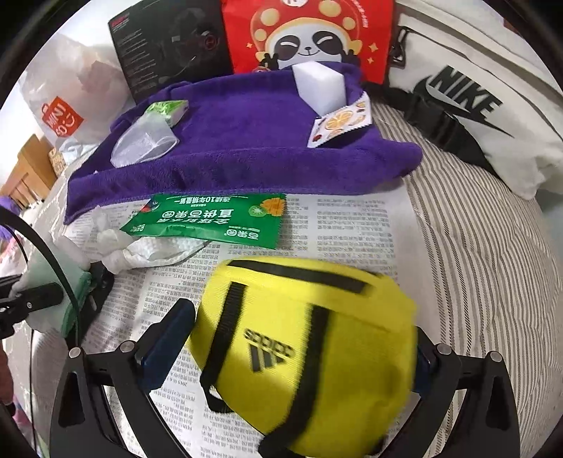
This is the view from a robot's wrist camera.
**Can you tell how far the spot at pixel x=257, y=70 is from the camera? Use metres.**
0.244m.

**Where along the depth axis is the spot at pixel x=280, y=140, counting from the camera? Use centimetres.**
19.1cm.

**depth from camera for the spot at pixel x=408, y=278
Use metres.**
0.116m.

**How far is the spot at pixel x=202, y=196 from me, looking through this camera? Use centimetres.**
15.3cm.

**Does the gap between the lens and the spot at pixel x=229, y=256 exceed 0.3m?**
No.

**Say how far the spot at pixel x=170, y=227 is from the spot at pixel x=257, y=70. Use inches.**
10.5in.

